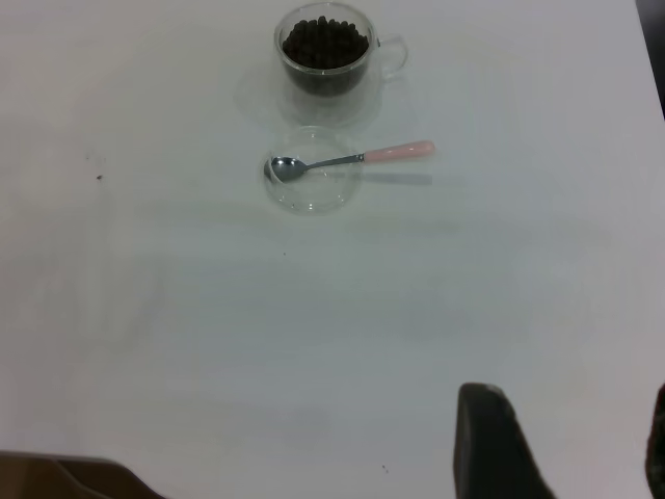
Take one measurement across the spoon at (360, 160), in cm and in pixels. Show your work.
Physical span: about 14.9 cm
Endpoints: (264, 171), (431, 153)
Apparent span = sqrt((431 - 264)^2 + (171 - 153)^2) = 168 px
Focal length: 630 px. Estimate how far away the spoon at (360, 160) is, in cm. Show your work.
Depth = focal length * physical span / apparent span = 630 * 14.9 / 168 = 55.9 cm
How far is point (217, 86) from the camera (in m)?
0.62
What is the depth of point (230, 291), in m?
0.51
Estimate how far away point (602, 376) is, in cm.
47.2
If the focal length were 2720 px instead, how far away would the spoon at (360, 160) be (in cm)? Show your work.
Depth = focal length * physical span / apparent span = 2720 * 14.9 / 168 = 241.2 cm
